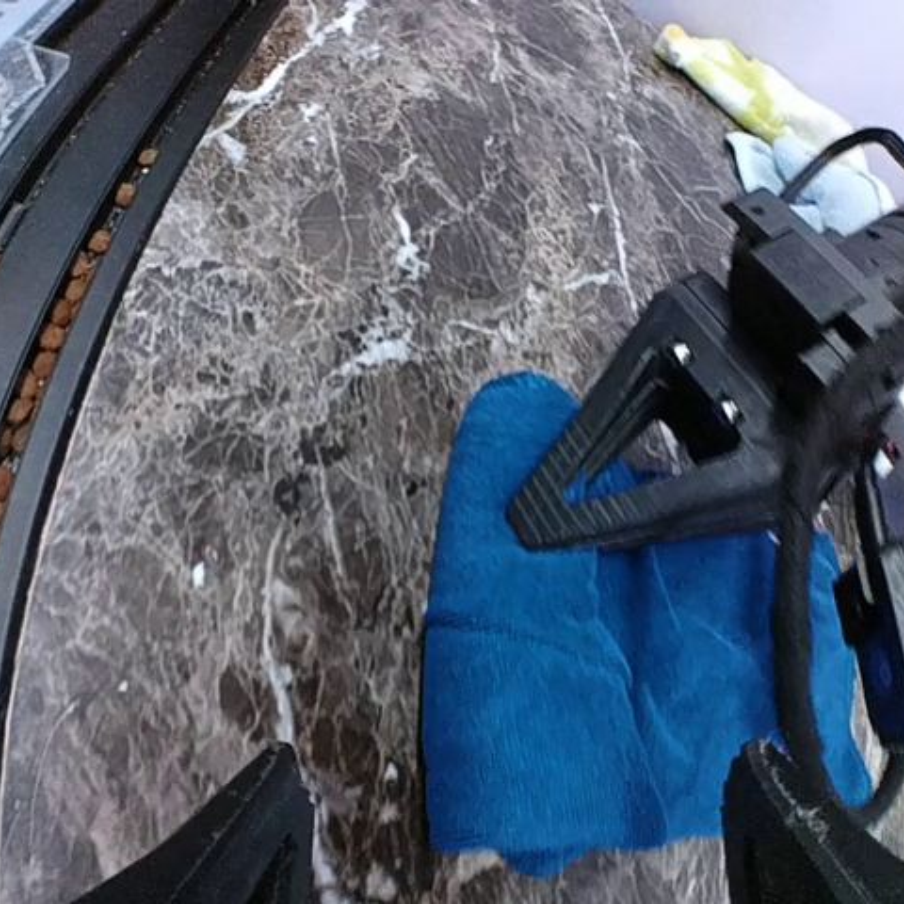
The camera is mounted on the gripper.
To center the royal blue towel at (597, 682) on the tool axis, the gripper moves 2.0 cm right and 3.2 cm down.
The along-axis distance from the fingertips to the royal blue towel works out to 5.3 cm.
